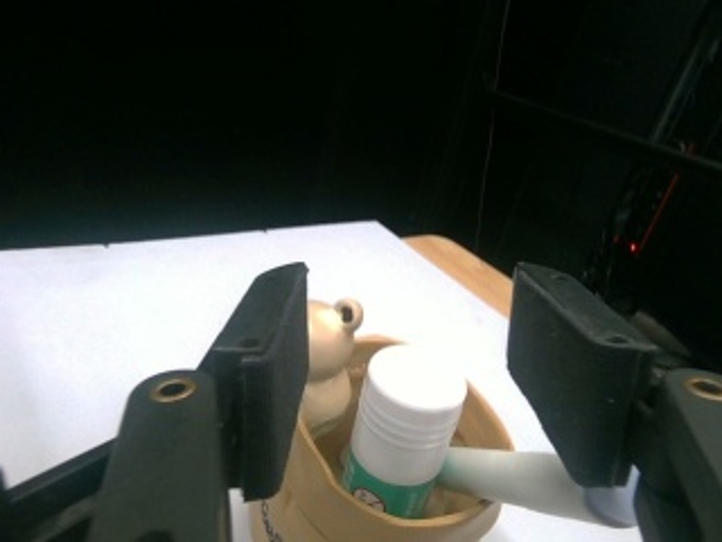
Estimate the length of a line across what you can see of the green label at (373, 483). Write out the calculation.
Physical size ≈ 2.3 cm
Edge pixels: (343, 473), (423, 502)
Apparent size = √((423 - 343)² + (502 - 473)²) = 85 px
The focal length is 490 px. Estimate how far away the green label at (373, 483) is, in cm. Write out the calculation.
Depth = focal length × physical size / apparent size = 490 × 2.3 / 85 = 13.3 cm
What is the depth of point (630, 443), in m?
0.072
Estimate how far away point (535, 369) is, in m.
0.090
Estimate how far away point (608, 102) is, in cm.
126.2
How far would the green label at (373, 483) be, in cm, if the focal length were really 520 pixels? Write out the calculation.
Depth = focal length × physical size / apparent size = 520 × 2.3 / 85 = 14.1 cm
